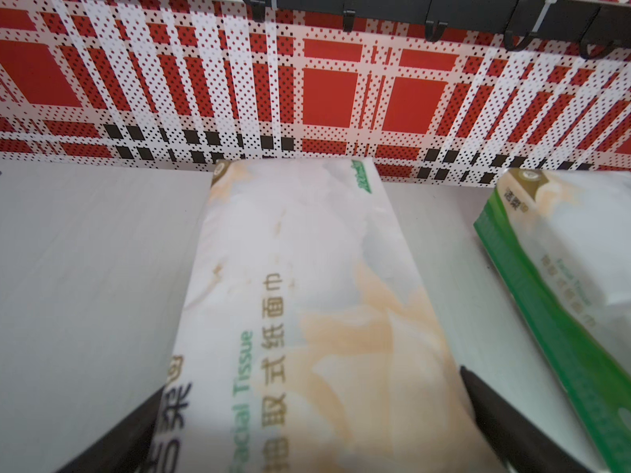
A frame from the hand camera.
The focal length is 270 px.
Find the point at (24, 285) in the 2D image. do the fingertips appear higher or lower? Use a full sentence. In the 2D image, the fingertips appear lower than the point at (24, 285).
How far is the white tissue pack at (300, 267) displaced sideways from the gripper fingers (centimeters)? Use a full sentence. For the fingers to line up with the white tissue pack, the hand should shift 0.8 cm to the left.
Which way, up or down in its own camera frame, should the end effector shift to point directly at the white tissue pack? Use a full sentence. To face the white tissue pack head-on, the arm should shift in its camera frame up.
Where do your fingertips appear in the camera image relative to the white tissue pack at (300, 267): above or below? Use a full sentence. The fingertips appear below the white tissue pack at (300, 267) in the camera image.
